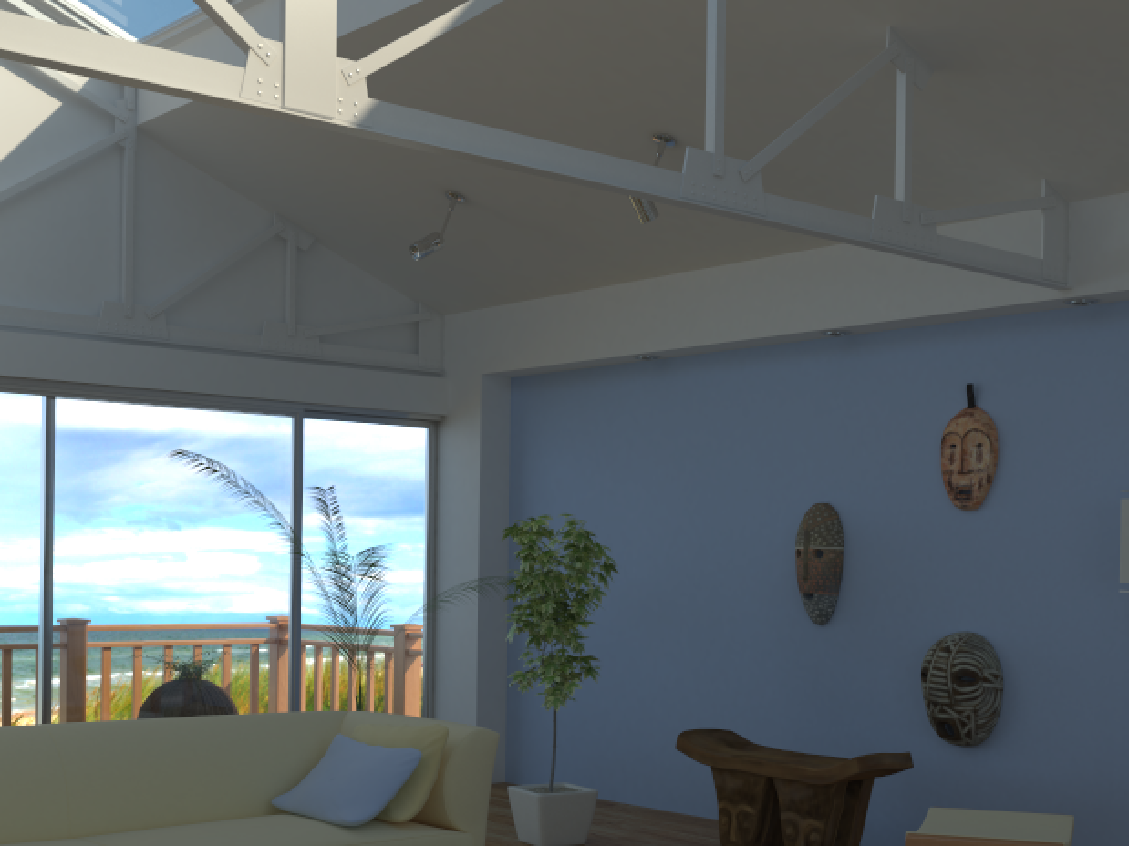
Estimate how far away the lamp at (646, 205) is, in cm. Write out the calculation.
Edges: (662, 132), (640, 222)
Actual size ≈ 36.8 cm
Size in pixels = √((662 − 640)² + (222 − 132)²) = 93 px
Focal length ≈ 1620 px
Distance = focal length × actual size / size in pixels = 1620 × 36.8 / 93 = 641.0 cm
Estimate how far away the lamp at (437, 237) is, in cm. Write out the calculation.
Edges: (461, 193), (415, 260)
Actual size ≈ 37.2 cm
Size in pixels = √((461 − 415)² + (260 − 193)²) = 81 px
Distance = focal length × actual size / size in pixels = 1620 × 37.2 / 81 = 744.0 cm
